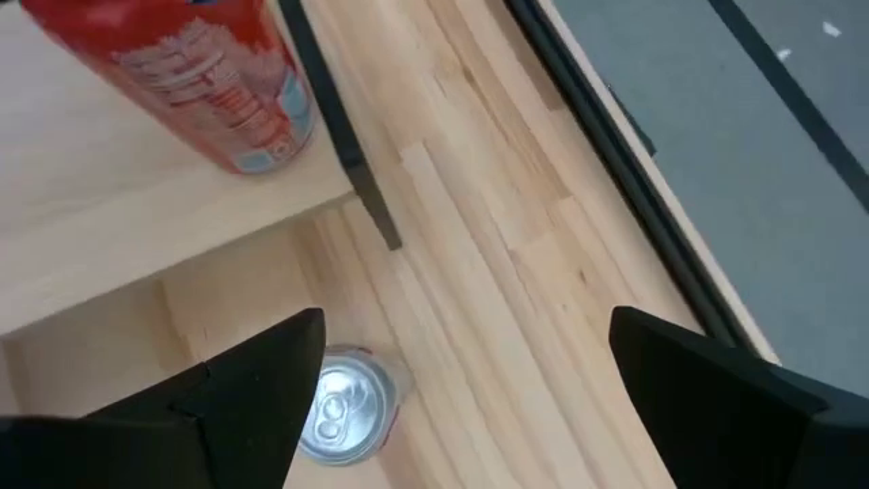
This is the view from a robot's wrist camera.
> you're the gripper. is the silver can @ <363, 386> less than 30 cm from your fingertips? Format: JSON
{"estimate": true}
